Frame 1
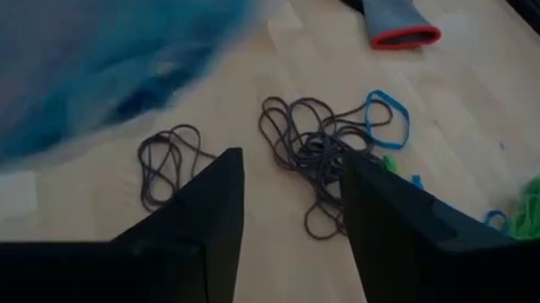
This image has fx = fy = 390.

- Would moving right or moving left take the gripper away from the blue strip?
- left
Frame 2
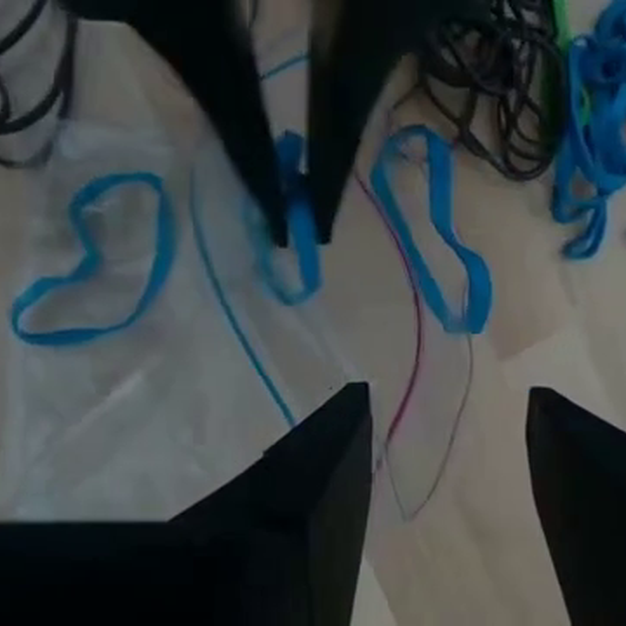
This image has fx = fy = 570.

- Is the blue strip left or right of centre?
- left
